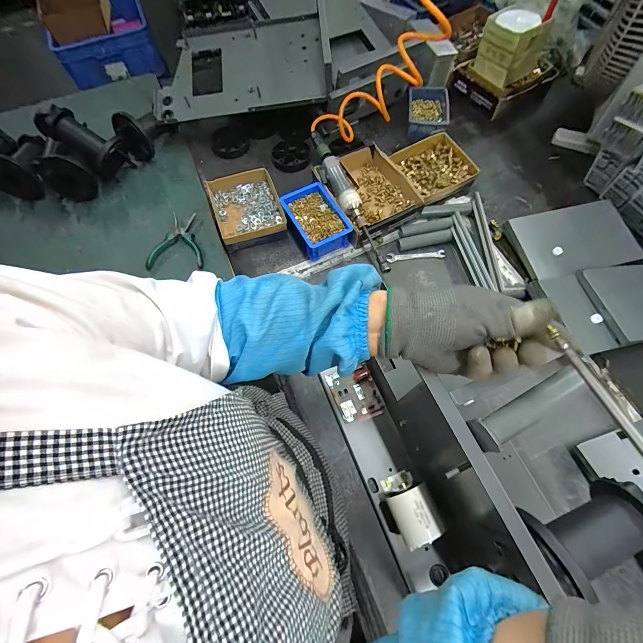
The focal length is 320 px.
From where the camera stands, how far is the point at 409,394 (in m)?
0.54

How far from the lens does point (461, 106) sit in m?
0.86

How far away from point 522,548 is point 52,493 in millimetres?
288

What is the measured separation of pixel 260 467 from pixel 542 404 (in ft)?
0.83

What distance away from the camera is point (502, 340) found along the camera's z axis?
28.8cm

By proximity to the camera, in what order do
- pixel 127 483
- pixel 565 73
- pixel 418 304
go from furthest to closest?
pixel 565 73
pixel 418 304
pixel 127 483

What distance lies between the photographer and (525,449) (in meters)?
0.53

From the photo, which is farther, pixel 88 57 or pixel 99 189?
pixel 88 57

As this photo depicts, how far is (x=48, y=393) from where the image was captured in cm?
16.6

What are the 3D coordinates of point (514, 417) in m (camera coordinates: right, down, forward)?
(0.170, 0.085, 0.284)

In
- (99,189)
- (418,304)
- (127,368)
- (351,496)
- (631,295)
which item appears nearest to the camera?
(127,368)

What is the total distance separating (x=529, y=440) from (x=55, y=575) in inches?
24.00

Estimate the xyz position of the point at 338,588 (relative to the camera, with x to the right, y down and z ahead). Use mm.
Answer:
(15, 224, 271)

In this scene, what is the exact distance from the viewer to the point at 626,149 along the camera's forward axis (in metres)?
0.67

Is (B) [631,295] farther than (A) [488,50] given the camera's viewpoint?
No

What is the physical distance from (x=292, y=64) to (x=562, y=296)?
813 millimetres

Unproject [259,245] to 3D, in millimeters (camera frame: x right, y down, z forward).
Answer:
(-131, -160, 678)

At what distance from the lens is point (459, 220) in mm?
679

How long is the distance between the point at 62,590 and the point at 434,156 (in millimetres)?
887

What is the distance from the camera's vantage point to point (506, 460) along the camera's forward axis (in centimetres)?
50.7

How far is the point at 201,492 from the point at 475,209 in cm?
72.7

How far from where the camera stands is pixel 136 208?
0.74 meters

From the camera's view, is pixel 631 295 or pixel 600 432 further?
pixel 631 295
